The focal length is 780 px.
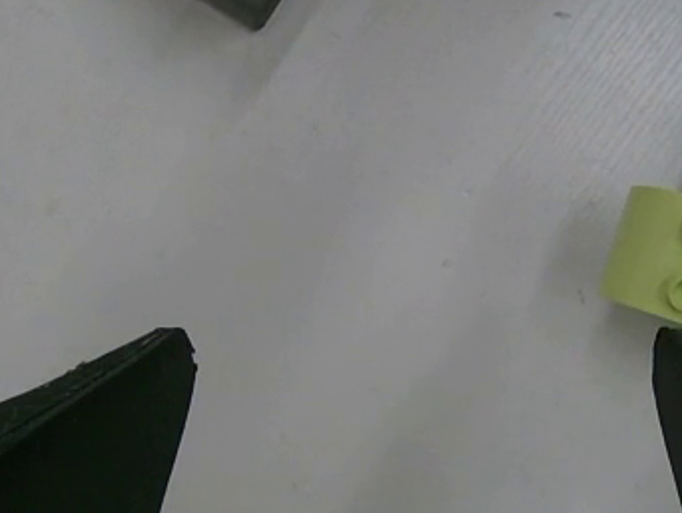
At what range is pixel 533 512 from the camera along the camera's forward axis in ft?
0.790

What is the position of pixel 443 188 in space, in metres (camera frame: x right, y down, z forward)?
(0.035, -0.023, 0.260)

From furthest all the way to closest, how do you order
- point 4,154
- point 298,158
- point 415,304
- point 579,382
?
1. point 4,154
2. point 298,158
3. point 415,304
4. point 579,382

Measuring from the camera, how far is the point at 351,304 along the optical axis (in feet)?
0.886

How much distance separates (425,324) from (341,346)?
3.1cm

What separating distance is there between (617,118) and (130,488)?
181 mm

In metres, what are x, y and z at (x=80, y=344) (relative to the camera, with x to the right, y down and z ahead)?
(-0.098, 0.034, 0.313)

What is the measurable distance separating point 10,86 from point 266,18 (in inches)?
4.62

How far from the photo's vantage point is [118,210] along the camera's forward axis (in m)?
0.310

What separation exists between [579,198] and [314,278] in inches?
3.74

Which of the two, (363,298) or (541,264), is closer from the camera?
(541,264)

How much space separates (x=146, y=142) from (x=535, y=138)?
0.148m

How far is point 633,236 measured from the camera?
194mm

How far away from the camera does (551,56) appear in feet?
0.814

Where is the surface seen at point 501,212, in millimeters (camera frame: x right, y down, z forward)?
(53, -14, 251)

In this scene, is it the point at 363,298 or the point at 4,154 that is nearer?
the point at 363,298

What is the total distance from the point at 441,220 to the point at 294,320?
63 millimetres

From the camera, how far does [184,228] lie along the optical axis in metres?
0.299

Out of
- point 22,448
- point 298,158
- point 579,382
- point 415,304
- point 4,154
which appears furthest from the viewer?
point 4,154

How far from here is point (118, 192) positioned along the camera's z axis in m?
0.311

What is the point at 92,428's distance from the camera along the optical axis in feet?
0.387

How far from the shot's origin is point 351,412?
10.53 inches
